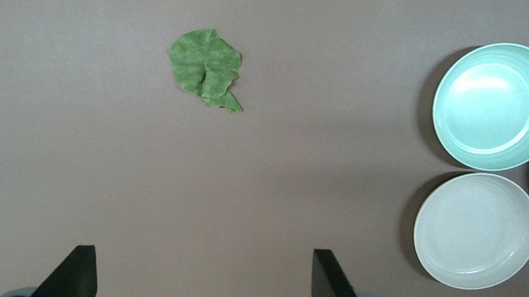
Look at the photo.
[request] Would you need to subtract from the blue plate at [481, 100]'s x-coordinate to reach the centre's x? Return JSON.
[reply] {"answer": "yes"}
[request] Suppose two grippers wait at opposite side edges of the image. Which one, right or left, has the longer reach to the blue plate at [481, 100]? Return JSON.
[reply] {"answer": "left"}
